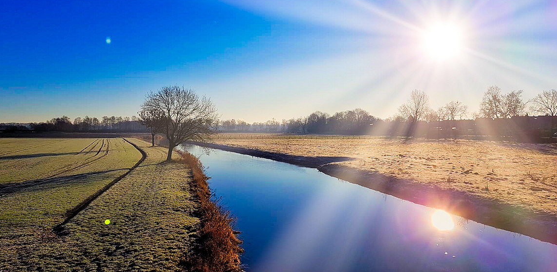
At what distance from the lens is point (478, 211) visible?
15447mm

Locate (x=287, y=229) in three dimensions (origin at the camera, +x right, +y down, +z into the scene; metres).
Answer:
(0.46, 4.69, 13.95)

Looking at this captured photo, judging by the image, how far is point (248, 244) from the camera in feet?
39.6

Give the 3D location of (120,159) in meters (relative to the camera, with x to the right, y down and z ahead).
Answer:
(-20.45, 3.04, 35.95)

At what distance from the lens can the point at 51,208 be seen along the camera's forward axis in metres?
13.8

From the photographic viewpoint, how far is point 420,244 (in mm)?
12133

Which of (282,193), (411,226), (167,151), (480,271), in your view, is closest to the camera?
(480,271)

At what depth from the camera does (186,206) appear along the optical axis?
15325 mm

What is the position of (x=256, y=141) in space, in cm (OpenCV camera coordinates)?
(-618, 157, 7977)

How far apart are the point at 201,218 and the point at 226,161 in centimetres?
2756

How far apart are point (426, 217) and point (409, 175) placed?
310 inches

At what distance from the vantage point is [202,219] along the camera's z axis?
13303mm

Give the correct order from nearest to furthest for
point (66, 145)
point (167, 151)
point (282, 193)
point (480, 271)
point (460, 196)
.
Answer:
point (480, 271)
point (460, 196)
point (282, 193)
point (167, 151)
point (66, 145)

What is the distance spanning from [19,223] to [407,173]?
82.3 ft

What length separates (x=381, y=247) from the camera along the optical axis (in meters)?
11.9

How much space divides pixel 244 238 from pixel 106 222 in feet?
19.7

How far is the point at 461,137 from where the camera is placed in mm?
76646

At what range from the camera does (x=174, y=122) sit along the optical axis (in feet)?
114

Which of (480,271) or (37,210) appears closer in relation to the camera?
(480,271)

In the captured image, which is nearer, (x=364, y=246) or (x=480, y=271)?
(x=480, y=271)

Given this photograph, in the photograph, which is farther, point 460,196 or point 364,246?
point 460,196

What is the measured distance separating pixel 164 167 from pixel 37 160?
1700 cm

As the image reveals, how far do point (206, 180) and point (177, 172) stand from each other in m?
3.33
